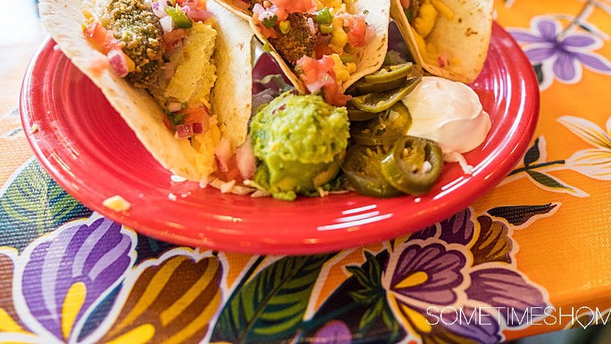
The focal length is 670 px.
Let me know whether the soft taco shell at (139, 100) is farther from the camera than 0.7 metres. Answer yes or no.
no
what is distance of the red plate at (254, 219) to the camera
0.290 metres
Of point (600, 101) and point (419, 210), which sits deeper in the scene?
point (600, 101)
